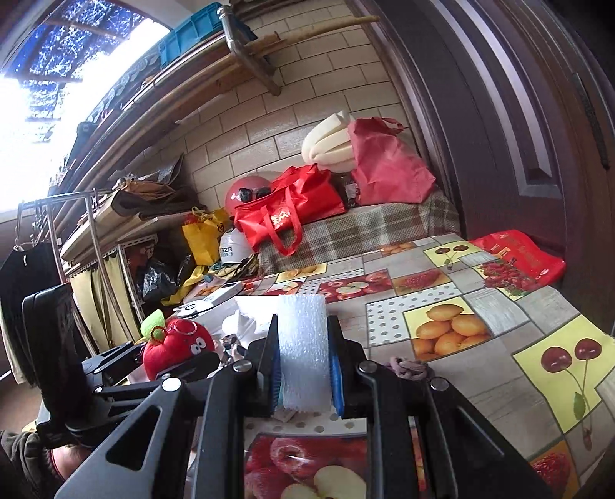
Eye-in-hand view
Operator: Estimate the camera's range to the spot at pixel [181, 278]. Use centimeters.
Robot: About 105.0 centimeters.
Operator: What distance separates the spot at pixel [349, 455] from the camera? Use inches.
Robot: About 5.4 inches.
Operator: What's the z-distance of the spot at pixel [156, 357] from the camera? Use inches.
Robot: About 5.9 inches.
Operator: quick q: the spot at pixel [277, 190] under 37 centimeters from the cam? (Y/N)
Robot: N.
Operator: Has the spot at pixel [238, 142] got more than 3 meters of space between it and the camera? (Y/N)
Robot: N.
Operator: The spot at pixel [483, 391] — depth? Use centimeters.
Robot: About 14.1 centimeters.
